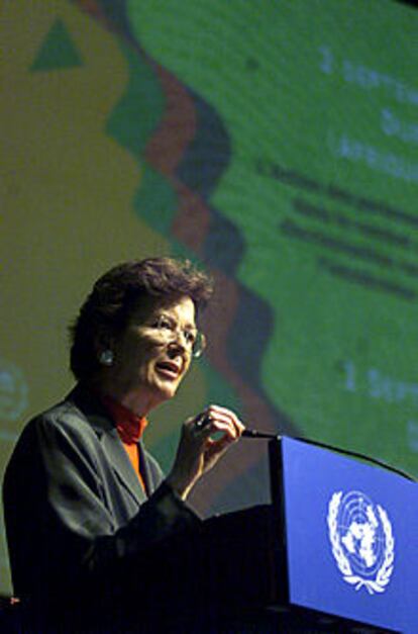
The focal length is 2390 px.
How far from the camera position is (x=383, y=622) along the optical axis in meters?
3.32

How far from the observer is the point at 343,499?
133 inches

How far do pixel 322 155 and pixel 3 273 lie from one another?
4.75ft

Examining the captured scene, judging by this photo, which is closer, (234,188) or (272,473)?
(272,473)

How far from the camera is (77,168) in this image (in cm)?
572

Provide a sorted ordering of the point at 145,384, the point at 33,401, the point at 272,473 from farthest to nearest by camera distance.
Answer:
the point at 33,401, the point at 145,384, the point at 272,473

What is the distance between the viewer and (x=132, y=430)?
4021 millimetres

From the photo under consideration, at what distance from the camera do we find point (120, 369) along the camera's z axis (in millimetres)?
4002

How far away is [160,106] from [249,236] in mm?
418

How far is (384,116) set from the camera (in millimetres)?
6832

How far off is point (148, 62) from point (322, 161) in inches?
27.8

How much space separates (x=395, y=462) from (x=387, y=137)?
103cm

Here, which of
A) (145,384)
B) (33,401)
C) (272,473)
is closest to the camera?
(272,473)

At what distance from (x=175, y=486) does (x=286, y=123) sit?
313 centimetres

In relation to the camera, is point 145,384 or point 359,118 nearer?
point 145,384

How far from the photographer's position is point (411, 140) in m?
6.91

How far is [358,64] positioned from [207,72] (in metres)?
0.76

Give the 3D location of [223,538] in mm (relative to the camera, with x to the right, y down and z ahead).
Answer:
(20, 295, 3189)

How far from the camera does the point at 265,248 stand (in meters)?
6.19

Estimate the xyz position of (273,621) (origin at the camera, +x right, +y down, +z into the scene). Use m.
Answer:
(0.09, 0.41, 3.25)

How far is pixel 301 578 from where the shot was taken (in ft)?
10.3

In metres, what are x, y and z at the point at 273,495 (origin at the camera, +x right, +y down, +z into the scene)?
(0.09, 0.24, 3.22)

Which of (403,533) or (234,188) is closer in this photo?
(403,533)
